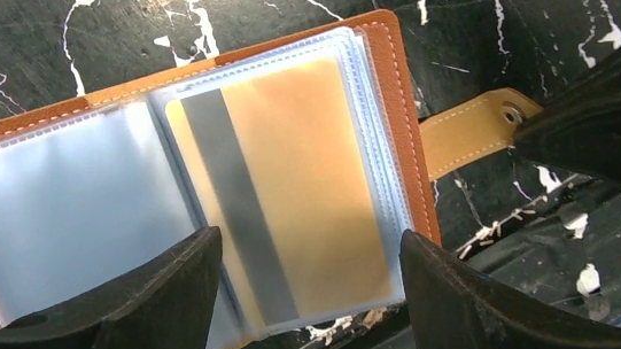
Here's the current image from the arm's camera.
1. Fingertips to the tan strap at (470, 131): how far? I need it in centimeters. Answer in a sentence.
From the fingertips, the distance to the tan strap at (470, 131) comes to 7.2 centimeters.
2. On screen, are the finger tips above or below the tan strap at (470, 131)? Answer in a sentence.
In the picture, the finger tips are below the tan strap at (470, 131).
